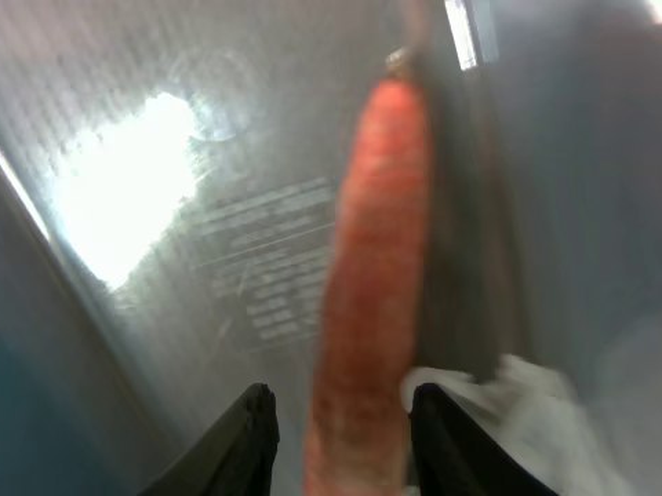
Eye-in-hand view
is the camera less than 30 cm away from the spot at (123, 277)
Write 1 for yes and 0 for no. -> 1
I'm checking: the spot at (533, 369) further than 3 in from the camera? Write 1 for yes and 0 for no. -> 1
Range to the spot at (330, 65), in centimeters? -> 10.0 cm
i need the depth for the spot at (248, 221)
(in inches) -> 4.5 in
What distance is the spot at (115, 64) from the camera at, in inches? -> 3.9 in
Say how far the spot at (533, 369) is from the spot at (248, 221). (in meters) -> 0.092 m
